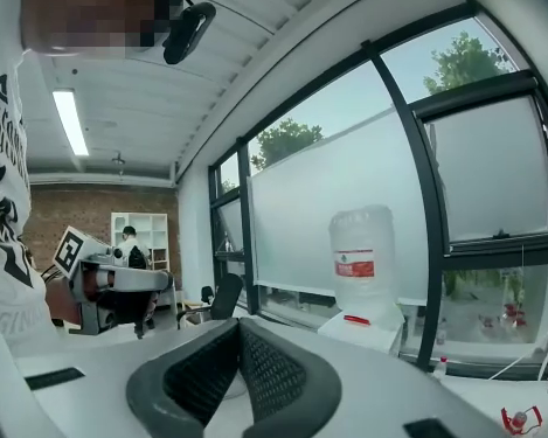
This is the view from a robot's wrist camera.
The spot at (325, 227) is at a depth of 1.4 m.
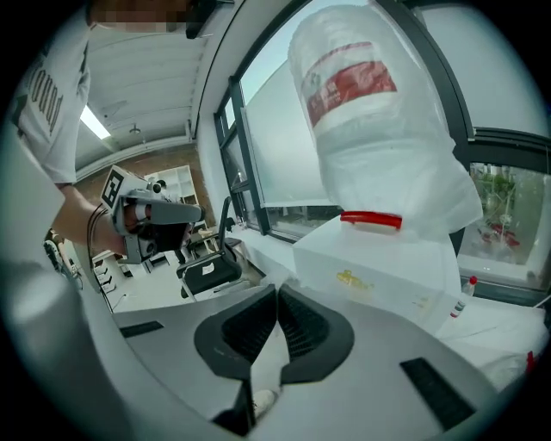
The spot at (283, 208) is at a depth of 1.4 m.
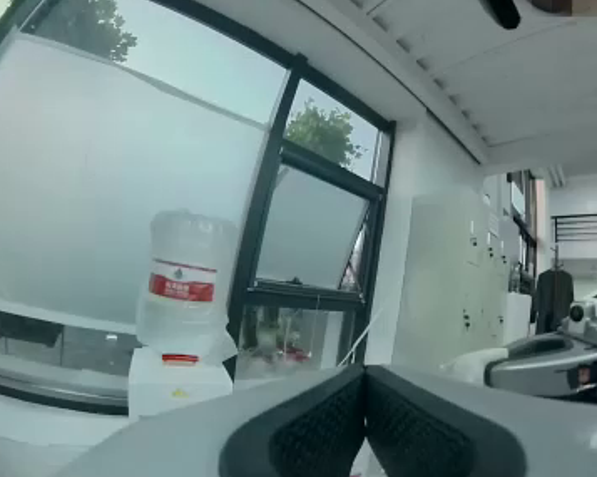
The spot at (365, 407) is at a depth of 0.1 m.
